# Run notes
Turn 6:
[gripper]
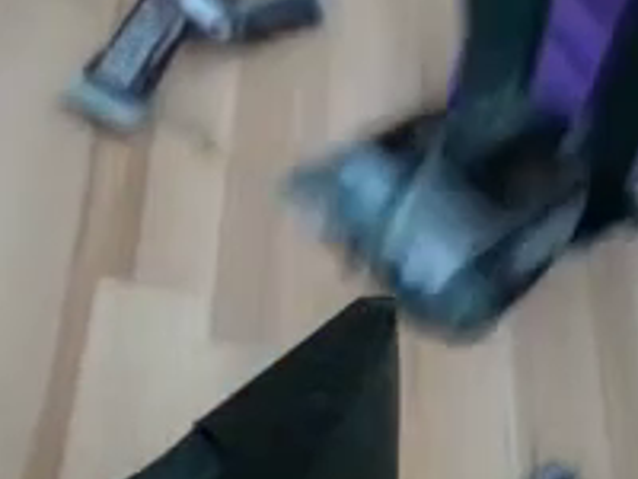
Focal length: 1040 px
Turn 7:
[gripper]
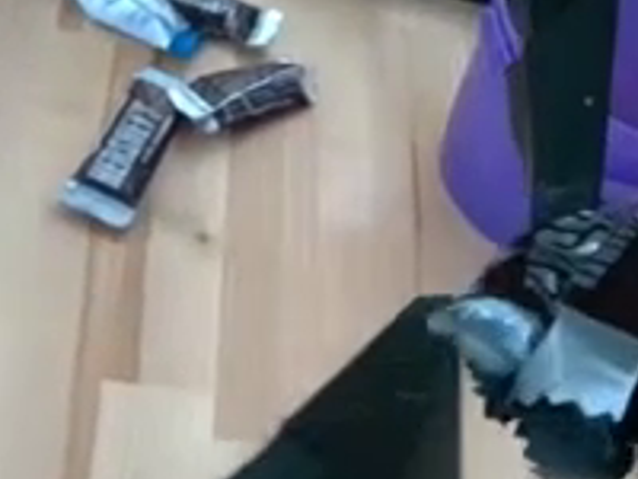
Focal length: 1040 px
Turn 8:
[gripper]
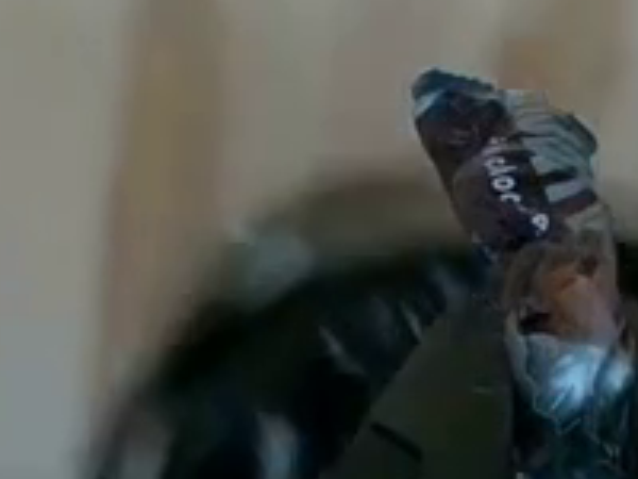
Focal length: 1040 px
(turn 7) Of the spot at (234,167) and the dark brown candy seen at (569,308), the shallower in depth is the dark brown candy seen at (569,308).
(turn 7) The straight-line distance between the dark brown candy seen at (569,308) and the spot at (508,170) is 379 mm.
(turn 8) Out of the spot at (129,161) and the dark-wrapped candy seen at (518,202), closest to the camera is the dark-wrapped candy seen at (518,202).
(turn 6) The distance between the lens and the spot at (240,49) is 489 mm.
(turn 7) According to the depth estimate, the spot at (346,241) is 487 mm from the camera.
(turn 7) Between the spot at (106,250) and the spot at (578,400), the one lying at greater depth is the spot at (106,250).
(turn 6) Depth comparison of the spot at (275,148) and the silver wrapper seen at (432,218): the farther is the spot at (275,148).
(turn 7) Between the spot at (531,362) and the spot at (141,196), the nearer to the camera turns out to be the spot at (531,362).
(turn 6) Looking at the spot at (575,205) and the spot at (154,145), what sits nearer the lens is the spot at (575,205).
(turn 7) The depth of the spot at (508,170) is 472 mm.
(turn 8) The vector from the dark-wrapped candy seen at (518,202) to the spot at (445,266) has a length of 161 mm.
